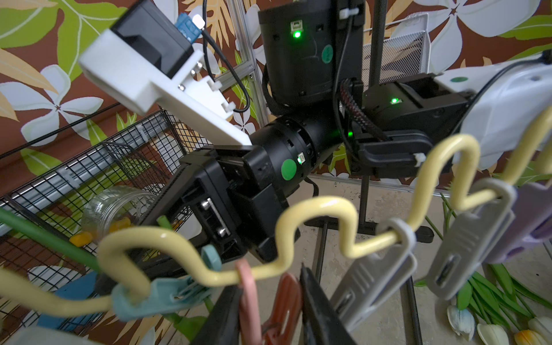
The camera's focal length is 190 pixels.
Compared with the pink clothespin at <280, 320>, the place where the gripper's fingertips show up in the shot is higher.
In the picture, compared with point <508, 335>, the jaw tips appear higher.
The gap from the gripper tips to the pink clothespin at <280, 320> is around 1.7 cm.
